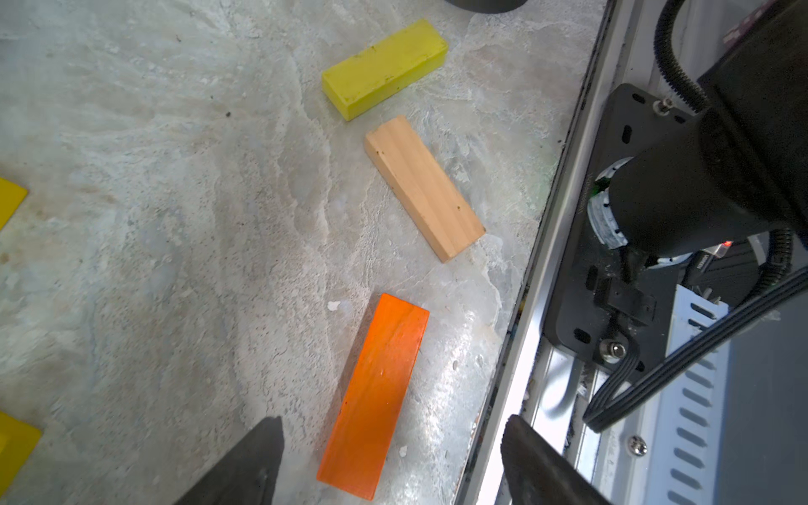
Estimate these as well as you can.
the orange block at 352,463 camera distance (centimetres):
14
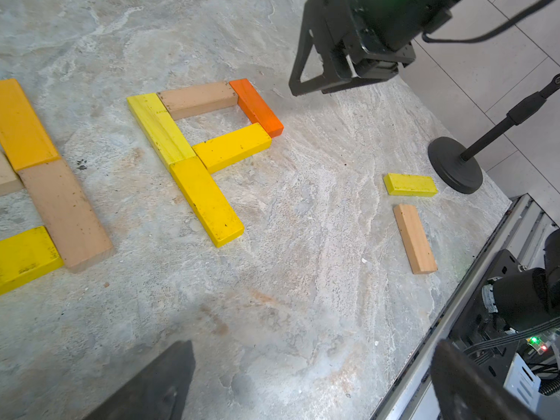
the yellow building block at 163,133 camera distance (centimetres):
26
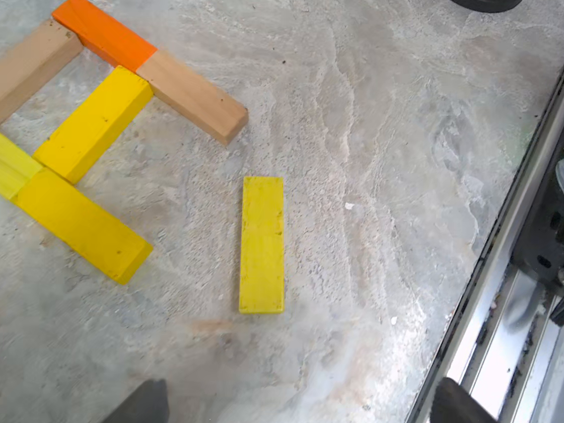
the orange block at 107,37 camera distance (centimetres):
27
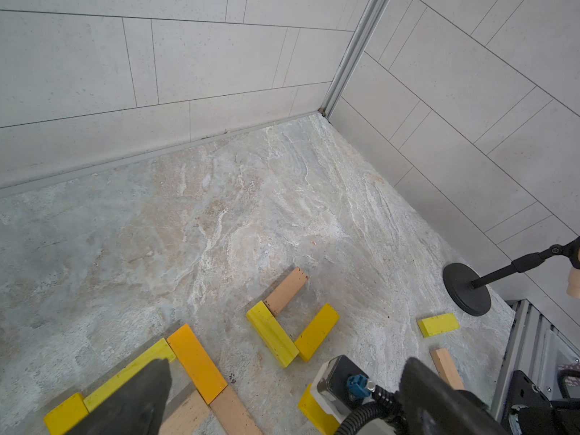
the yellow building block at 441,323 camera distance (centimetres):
47
